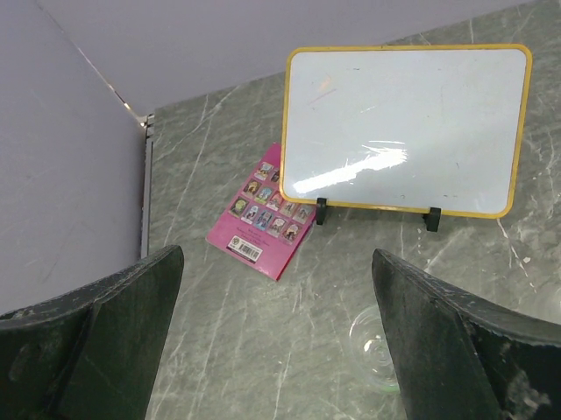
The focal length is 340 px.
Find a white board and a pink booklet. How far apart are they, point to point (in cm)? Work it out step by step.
White board: pixel (408, 129), depth ≈ 44.3 cm
Pink booklet: pixel (261, 227), depth ≈ 51.1 cm
Offset in the image plane ≈ 23.3 cm
Depth offset = 51.1 - 44.3 = 6.8 cm
Distance = √(offset in the image plane² + depth offset²) = √(23.3² + 6.8²) = 24.3 cm
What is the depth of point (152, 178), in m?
0.608
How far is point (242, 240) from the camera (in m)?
0.508
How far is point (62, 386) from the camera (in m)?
0.069
